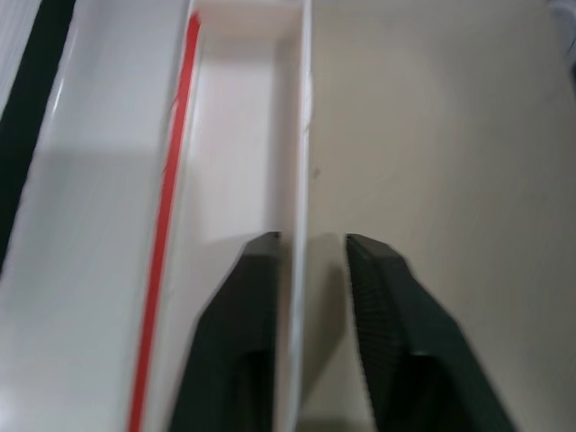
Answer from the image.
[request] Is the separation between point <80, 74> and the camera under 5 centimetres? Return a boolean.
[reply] false
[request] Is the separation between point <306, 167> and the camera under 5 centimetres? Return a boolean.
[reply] false
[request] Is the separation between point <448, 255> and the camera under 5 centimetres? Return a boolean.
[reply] false
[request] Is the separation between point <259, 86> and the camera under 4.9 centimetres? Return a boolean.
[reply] false
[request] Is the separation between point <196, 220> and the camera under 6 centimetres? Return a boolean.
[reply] false
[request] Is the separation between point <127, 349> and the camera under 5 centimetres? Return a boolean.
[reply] false
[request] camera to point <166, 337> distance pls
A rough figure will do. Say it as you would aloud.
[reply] nine centimetres
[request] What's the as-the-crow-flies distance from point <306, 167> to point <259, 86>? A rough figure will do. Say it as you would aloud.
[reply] four centimetres
